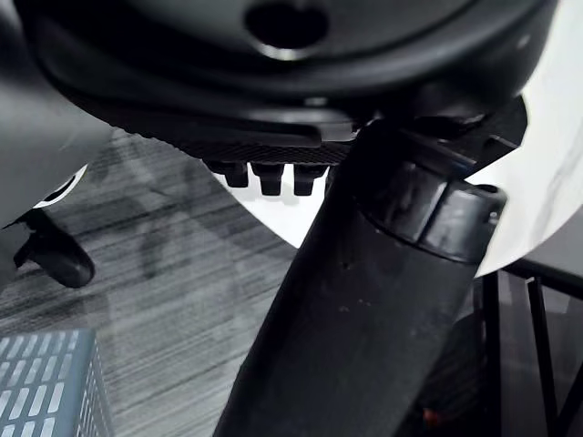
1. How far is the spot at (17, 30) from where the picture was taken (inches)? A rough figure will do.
It's about 4 in away.
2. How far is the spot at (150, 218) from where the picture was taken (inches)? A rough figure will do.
It's about 25 in away.
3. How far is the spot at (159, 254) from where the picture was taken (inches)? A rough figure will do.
It's about 26 in away.
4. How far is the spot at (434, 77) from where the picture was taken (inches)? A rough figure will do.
It's about 2 in away.
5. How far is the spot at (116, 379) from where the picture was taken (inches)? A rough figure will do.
It's about 26 in away.
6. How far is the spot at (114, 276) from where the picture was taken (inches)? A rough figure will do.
It's about 25 in away.
